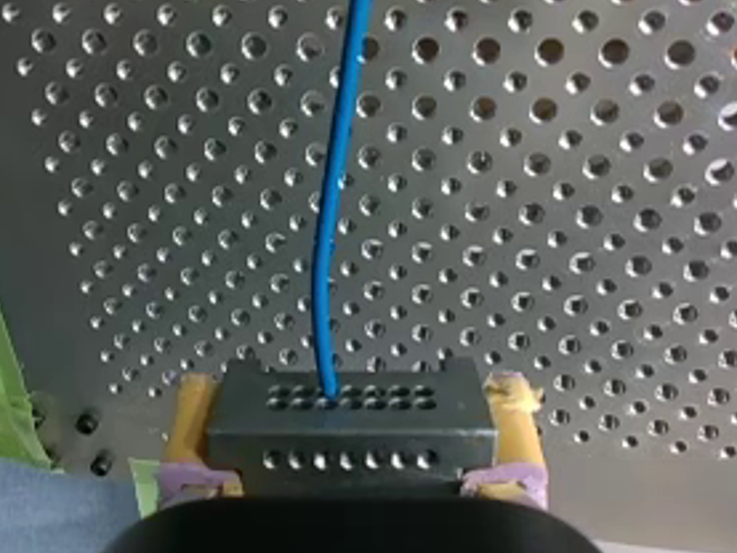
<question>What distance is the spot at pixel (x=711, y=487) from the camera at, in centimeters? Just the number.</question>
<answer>36.0</answer>
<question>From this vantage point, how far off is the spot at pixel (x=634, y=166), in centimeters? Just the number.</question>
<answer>28.3</answer>
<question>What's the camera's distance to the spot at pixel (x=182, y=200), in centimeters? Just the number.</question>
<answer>32.1</answer>
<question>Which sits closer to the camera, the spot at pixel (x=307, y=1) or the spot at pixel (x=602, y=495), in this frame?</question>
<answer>spot at pixel (x=307, y=1)</answer>
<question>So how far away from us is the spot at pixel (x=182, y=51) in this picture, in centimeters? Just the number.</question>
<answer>28.5</answer>
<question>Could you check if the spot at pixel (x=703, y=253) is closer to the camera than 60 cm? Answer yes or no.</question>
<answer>Yes.</answer>
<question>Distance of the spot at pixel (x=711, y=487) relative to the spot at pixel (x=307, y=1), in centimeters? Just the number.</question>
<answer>26.9</answer>
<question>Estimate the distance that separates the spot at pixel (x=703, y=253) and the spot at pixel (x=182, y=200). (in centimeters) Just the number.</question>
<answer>20.0</answer>
